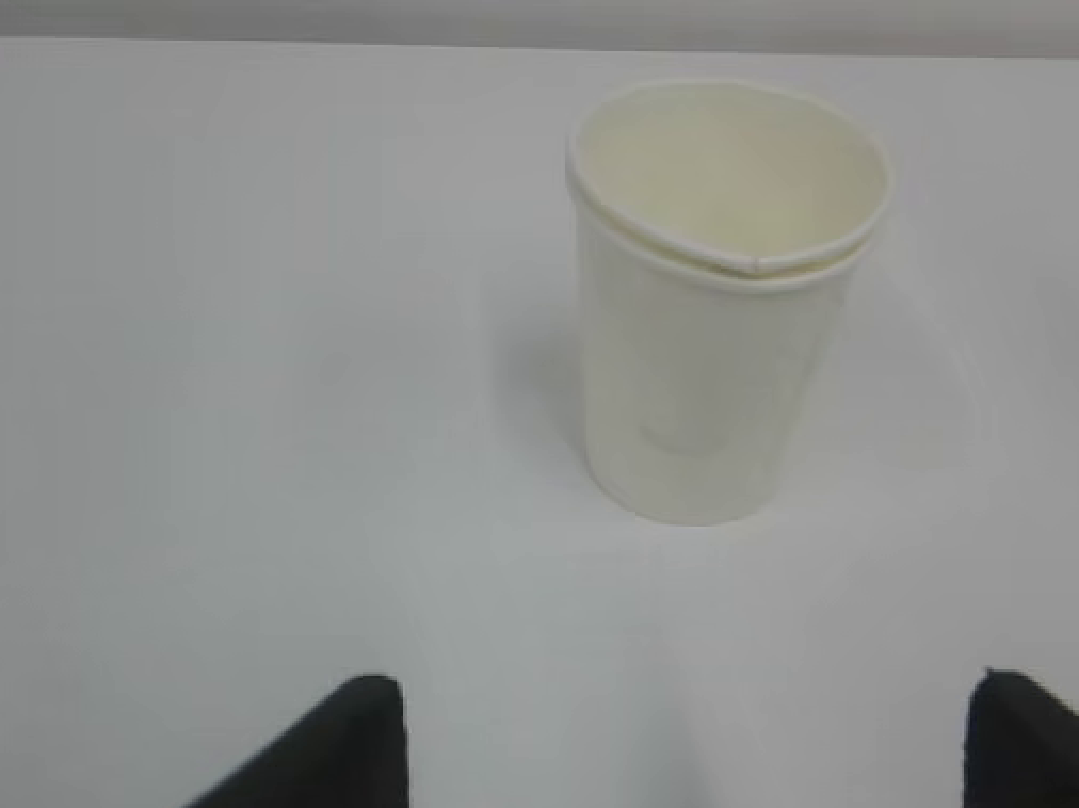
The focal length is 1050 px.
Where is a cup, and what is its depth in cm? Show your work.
Location: (728, 197)
Edges: (729, 82), (729, 519)
Span in pixels = 519 − 82 = 437 px
True span ≈ 10.4 cm
Distance from the camera = focal length × true span / span in pixels = 1050 × 10.4 / 437 = 25.0 cm
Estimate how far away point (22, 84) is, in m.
0.377
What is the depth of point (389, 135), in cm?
38.2
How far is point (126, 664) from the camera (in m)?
0.219
